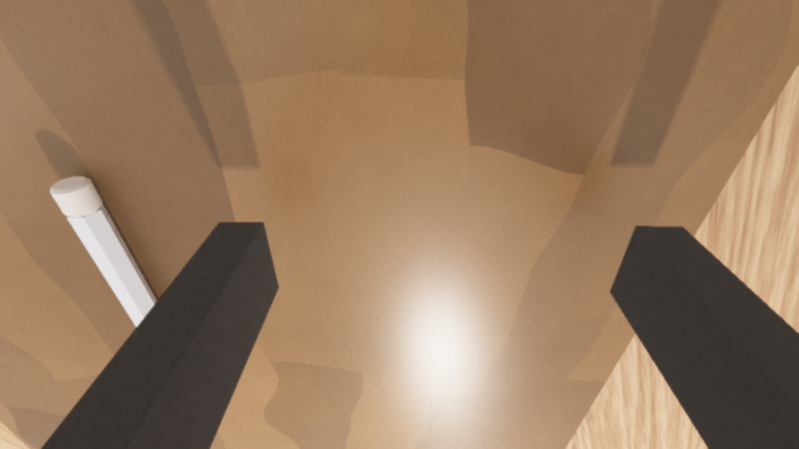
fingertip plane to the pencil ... 10 mm
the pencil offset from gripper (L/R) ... left: 107 mm
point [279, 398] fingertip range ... 130 mm
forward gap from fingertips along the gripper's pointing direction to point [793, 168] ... 22 mm
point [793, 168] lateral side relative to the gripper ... right
